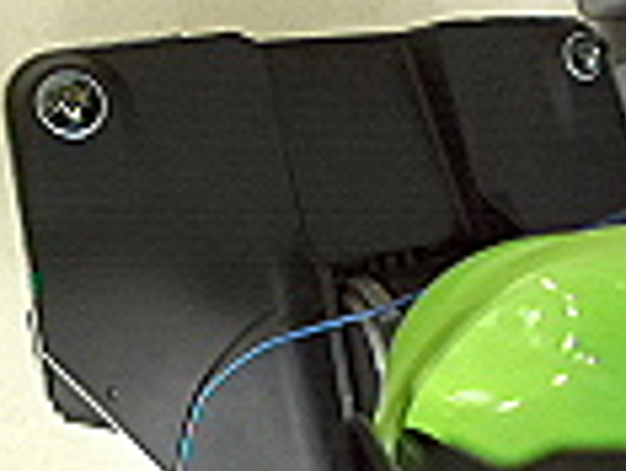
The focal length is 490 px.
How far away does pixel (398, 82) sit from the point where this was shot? around 534 millimeters
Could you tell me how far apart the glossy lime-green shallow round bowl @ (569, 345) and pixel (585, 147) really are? around 478 millimeters
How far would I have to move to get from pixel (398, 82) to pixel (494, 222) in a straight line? around 182 millimeters
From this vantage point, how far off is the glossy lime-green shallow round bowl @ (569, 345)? around 151 millimeters
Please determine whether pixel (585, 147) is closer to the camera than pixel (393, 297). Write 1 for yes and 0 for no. 0
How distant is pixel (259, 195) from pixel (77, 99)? around 169 millimeters
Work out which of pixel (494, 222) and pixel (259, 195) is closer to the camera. pixel (259, 195)
